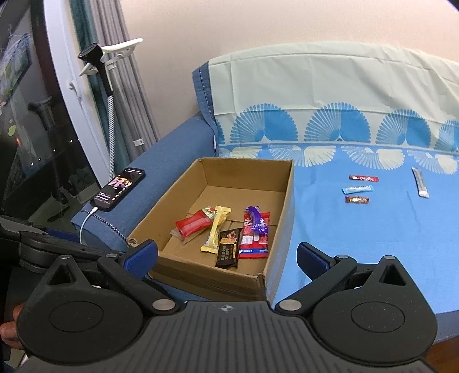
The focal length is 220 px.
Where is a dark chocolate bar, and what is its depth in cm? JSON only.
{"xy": [228, 252], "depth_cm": 42.0}
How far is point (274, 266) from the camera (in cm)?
33.1
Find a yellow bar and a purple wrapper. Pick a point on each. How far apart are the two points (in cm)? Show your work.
Yellow bar: at (215, 229), depth: about 46.3 cm
Purple wrapper: at (257, 220), depth: about 45.3 cm
Difference in the image plane: about 9.2 cm
Depth difference = 46.3 - 45.3 = 1.0 cm
Total distance = sqrt(difference in the image plane^2 + depth difference^2) = sqrt(9.2^2 + 1.0^2) = 9.3 cm
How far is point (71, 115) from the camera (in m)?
0.893
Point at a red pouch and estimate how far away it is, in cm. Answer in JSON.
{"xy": [193, 224], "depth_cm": 47.7}
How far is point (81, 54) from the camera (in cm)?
58.4
